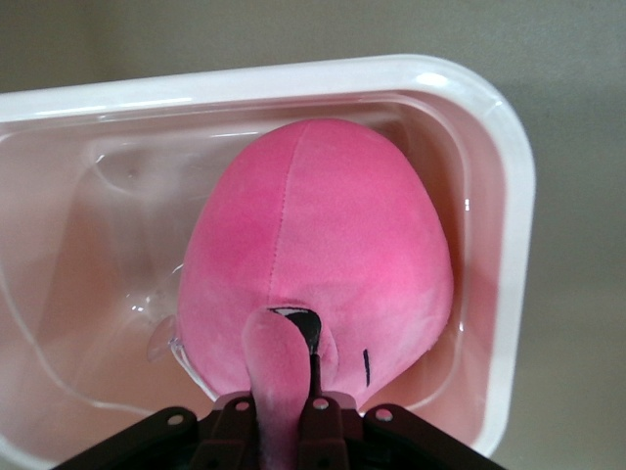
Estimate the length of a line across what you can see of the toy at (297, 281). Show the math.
Physical size ≈ 14.6 cm
Opposite edges: (195, 369), (418, 179)
Size in pixels = √((418 - 195)² + (369 - 179)²) = 293 px
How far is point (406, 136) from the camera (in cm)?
26.8
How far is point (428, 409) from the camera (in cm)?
24.2
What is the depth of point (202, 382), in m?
0.174
